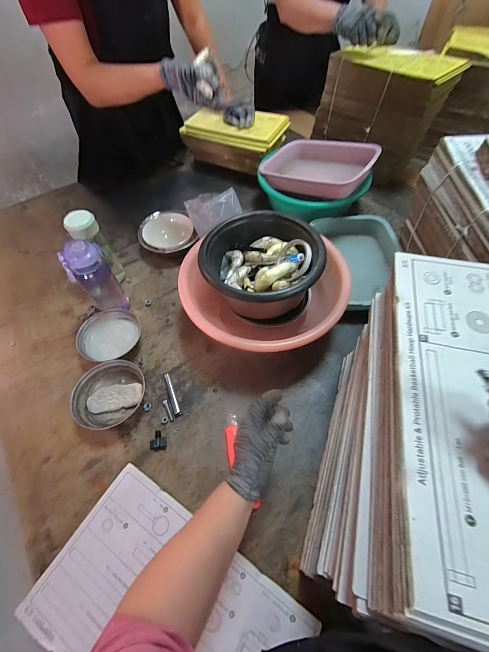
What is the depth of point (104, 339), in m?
0.630
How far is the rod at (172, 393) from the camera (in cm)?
58.9
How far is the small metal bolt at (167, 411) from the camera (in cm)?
57.0
